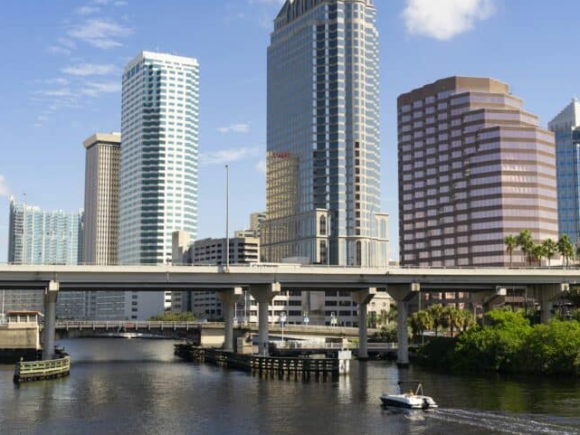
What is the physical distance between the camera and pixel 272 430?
69.5 meters

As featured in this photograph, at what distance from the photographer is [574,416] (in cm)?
7280

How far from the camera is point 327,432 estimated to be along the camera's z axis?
68.5m

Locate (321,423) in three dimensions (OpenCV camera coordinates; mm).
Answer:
(2825, 18247, 73474)

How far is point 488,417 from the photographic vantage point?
242 ft

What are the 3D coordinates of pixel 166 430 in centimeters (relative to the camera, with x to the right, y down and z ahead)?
(-1043, 1794, 7052)

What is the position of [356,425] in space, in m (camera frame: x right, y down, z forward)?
(5.88, 18.22, 72.62)

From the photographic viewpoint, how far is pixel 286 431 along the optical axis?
2722 inches

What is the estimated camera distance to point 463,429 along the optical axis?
6871cm

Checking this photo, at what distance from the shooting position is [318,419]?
251 feet

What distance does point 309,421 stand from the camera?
74.6m

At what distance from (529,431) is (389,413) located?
56.4 feet

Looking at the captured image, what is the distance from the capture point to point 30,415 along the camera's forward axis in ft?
259
